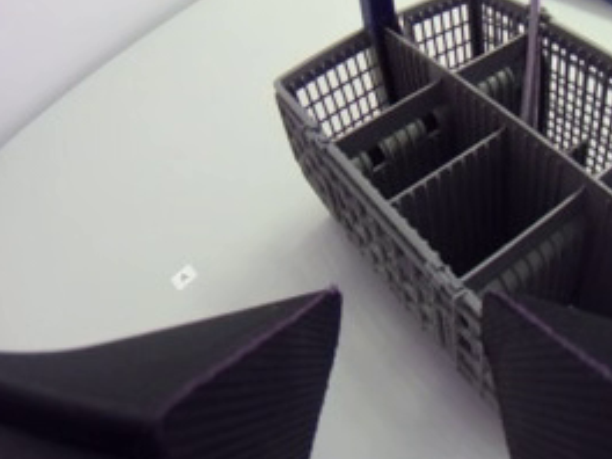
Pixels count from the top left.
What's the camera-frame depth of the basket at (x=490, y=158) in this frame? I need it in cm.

23.5 centimetres

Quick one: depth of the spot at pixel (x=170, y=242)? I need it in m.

0.404 metres

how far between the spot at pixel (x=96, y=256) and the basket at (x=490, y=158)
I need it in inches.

12.9 inches

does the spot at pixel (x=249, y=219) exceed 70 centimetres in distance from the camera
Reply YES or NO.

NO

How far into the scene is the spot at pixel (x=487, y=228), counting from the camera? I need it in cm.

26.7 centimetres

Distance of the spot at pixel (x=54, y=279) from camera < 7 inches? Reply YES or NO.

NO

